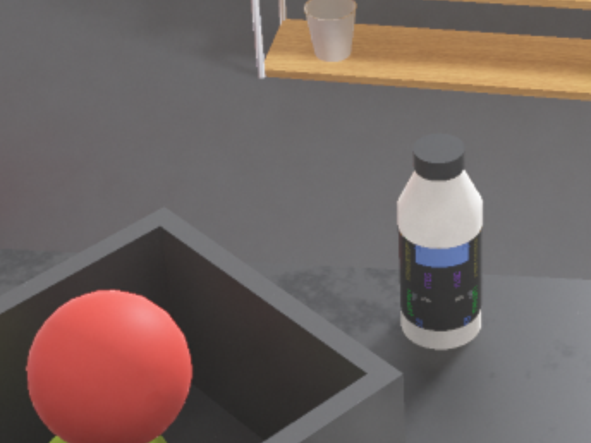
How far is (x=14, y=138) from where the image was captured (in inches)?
108.45

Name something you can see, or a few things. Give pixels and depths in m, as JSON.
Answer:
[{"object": "bottle", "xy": [440, 246], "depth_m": 0.995}]

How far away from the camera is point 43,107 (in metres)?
2.821

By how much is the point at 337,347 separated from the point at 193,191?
5.738 feet

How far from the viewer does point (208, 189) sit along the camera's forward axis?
261.0 cm

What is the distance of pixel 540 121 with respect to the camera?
269.9 cm

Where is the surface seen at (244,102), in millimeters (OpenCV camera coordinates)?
(-83, -196, 2796)

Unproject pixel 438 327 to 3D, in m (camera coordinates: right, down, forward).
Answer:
(0.088, 0.065, 1.033)

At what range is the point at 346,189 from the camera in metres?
2.587

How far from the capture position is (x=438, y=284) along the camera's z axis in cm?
101.2

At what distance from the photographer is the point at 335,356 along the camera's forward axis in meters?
0.873

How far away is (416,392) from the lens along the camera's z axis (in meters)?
1.016
